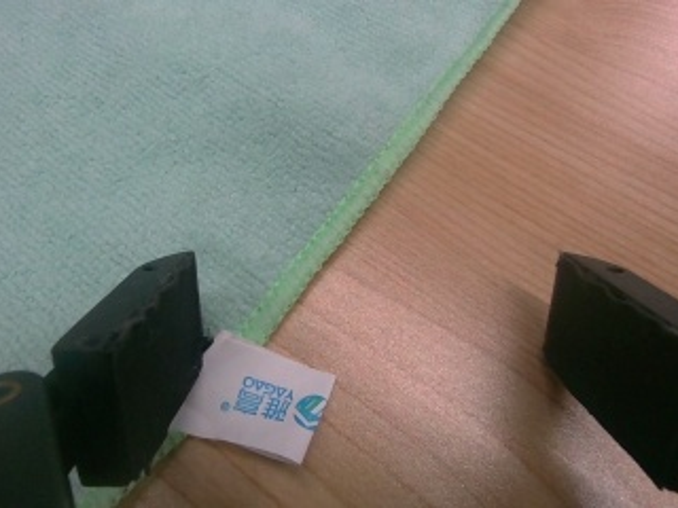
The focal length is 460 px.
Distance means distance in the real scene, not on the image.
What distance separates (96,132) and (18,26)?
0.056 metres

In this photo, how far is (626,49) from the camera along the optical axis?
0.463ft

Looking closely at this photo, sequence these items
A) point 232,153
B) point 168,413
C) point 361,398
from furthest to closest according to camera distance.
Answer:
point 232,153
point 361,398
point 168,413

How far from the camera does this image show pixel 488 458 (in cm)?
9.4

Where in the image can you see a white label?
(257, 398)

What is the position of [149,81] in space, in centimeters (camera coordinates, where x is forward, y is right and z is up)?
(13.6, -5.6, 5.1)

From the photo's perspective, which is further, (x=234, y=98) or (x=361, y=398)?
(x=234, y=98)

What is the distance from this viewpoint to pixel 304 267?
11.1 cm

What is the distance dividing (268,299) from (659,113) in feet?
0.398

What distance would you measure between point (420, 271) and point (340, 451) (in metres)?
0.044

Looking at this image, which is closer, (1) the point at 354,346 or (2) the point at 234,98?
(1) the point at 354,346

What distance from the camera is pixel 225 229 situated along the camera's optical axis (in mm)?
115

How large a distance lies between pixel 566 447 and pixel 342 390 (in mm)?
48

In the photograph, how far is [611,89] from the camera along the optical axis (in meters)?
0.135

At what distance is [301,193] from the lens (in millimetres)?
120

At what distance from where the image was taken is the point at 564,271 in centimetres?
8.3

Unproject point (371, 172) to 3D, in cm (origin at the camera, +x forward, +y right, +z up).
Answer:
(12.2, 0.9, 2.2)

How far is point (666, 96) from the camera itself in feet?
0.438
